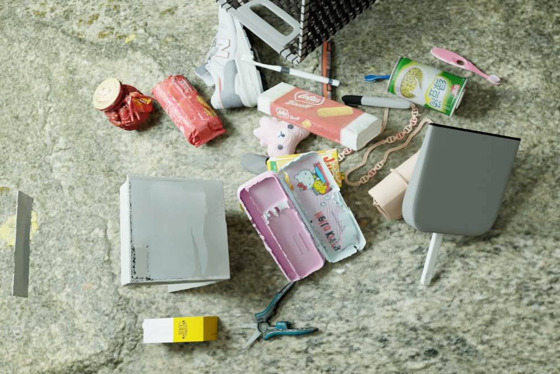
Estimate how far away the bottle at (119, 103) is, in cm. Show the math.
Opposite edges: (96, 89), (147, 119)
Real span parallel to the image plane ≈ 12.0 cm
Span in the image = √((147 - 96)² + (119 - 89)²) = 59 px
Focal length ≈ 520 px
Distance from the camera = focal length × real span / span in the image = 520 × 12.0 / 59 = 105.8 cm
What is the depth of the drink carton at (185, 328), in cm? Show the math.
Opposite edges: (143, 331), (217, 328)
Real span parallel to the image plane ≈ 13.2 cm
Span in the image = √((217 - 143)² + (331 - 328)²) = 74 px
Distance from the camera = focal length × real span / span in the image = 520 × 13.2 / 74 = 92.8 cm
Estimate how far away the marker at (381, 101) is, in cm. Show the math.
Opposite edges: (342, 99), (412, 104)
Real span parallel to the image plane ≈ 12.5 cm
Span in the image = √((412 - 342)² + (104 - 99)²) = 70 px
Distance from the camera = focal length × real span / span in the image = 520 × 12.5 / 70 = 92.9 cm
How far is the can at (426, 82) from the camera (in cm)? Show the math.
Opposite edges: (390, 74), (461, 100)
Real span parallel to the image plane ≈ 12.8 cm
Span in the image = √((461 - 390)² + (100 - 74)²) = 76 px
Distance from the camera = focal length × real span / span in the image = 520 × 12.8 / 76 = 87.6 cm
